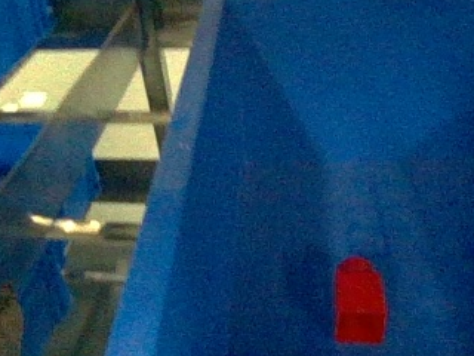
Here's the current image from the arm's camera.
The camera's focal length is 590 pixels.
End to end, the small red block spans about 60 mm.
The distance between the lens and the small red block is 395 mm.
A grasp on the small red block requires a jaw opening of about 33 mm.
